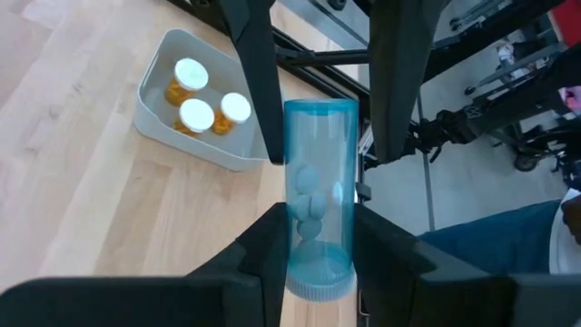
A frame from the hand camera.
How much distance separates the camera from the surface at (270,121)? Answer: Around 88 mm.
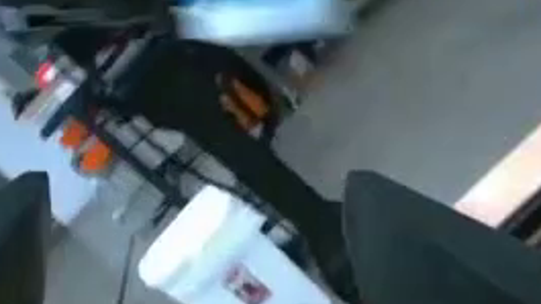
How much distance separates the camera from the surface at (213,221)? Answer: Around 2357 mm.
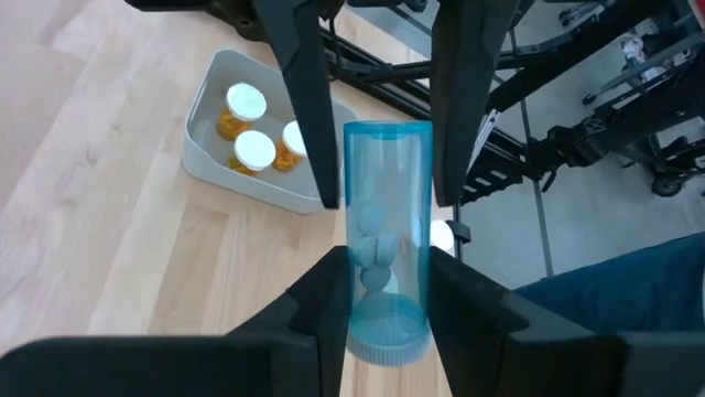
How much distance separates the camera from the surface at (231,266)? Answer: Around 401 mm.
